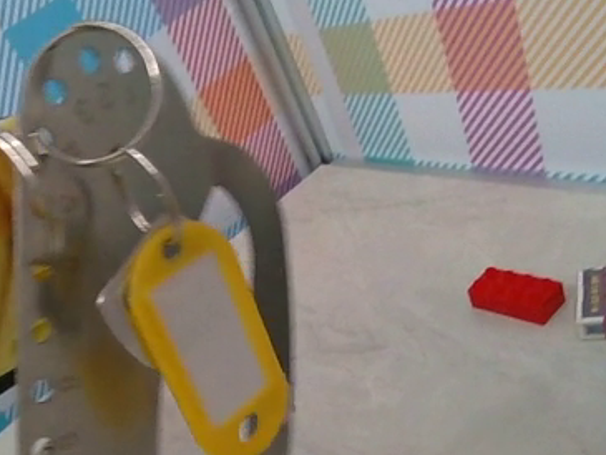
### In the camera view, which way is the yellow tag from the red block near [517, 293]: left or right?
Left

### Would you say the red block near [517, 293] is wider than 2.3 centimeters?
Yes

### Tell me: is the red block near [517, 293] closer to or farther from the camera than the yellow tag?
Farther

